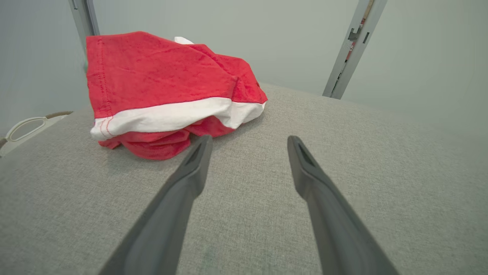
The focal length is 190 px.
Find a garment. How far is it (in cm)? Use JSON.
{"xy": [164, 84], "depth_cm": 20.6}
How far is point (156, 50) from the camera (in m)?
0.210
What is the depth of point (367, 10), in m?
0.566
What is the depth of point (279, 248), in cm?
16.6
